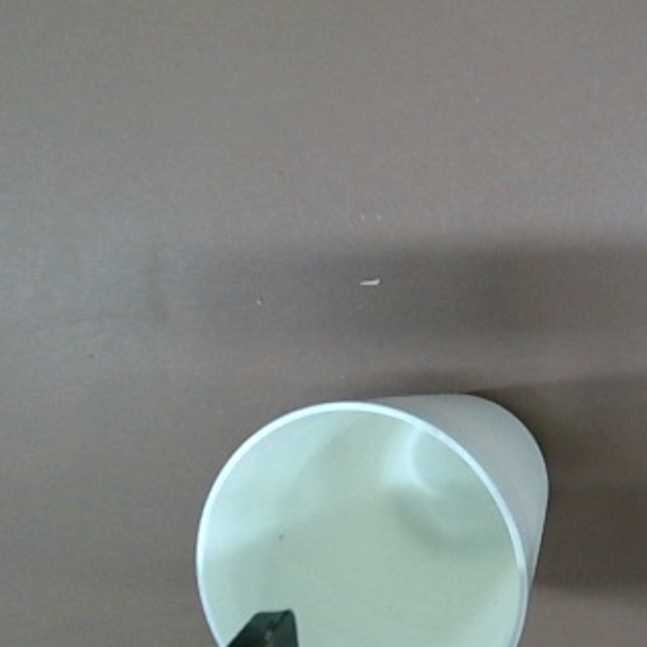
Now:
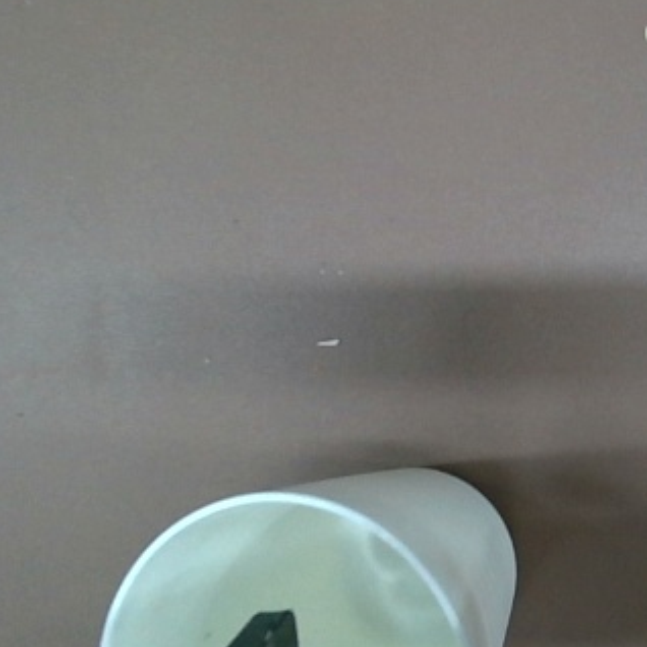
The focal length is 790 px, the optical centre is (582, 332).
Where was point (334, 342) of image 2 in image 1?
[375, 282]
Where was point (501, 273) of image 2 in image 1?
[527, 214]
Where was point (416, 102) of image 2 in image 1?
[443, 56]
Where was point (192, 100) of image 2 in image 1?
[234, 60]
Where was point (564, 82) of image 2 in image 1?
[581, 34]
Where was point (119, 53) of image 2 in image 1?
[164, 18]
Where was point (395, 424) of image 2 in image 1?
[434, 355]
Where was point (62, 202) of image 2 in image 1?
[118, 159]
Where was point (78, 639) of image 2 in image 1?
[154, 556]
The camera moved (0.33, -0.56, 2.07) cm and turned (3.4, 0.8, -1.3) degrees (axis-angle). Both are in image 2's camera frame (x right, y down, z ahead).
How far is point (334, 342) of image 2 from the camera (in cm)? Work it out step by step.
Match in image 1: (375, 282)
Lens distortion: small
Without the rotation = (375, 282) rotated by (-3.4, -0.8, 1.3) degrees = (364, 324)
Disparity in x = 364 − 334 = 30 px
Pixels from centre = 364 − 582 = -218 px
Depth = (focal length × move right − pixels from centre × move ahead) / disparity = (790 × 0.33 − (-218) × 2.07) / 30 = (260.7 − (-451.26)) / 30 = 711.96 / 30 = 23.7 cm
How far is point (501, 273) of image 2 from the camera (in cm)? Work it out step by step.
Match in image 1: (527, 214)
Lens distortion: small
Without the rotation = (527, 214) rotated by (-3.4, -0.8, 1.3) degrees = (518, 260)
Disparity in x = 518 − 501 = 17 px
Pixels from centre = 518 − 582 = -64 px
Depth = (focal length × move right − pixels from centre × move ahead) / disparity = (790 × 0.33 − (-64) × 2.07) / 17 = (260.7 − (-132.48)) / 17 = 393.18 / 17 = 23.1 cm
